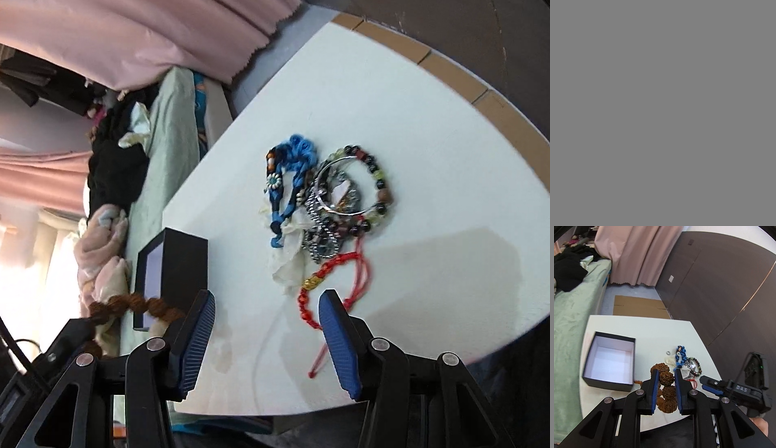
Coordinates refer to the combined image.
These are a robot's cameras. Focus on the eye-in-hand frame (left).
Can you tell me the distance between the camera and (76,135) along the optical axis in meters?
1.761

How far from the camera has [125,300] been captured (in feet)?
0.531

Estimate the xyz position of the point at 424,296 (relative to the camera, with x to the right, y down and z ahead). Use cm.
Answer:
(8.4, 3.9, 11.8)

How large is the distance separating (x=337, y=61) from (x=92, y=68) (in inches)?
58.64

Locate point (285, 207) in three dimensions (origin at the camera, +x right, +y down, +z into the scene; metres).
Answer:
(0.009, -0.015, 0.221)

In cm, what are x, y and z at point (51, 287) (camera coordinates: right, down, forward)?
(-198.1, 54.5, 151.7)

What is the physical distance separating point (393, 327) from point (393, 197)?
3.17 inches

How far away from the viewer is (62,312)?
57.77 inches

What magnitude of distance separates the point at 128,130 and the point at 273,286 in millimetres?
1168

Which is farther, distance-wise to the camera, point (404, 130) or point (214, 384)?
point (214, 384)

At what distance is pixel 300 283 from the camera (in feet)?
0.611

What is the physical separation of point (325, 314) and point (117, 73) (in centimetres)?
157.8

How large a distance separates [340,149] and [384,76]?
81mm

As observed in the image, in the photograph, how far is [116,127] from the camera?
1.034m

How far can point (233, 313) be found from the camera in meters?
0.232

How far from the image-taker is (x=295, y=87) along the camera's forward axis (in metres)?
0.257

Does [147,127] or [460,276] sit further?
[147,127]

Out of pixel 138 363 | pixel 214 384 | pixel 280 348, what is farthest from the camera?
pixel 214 384

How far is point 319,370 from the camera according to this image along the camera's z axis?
14.8 cm

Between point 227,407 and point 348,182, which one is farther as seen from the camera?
point 227,407

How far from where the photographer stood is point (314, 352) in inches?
6.17

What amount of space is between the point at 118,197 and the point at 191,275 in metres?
0.622

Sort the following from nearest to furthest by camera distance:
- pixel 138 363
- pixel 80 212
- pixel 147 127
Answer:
1. pixel 138 363
2. pixel 147 127
3. pixel 80 212
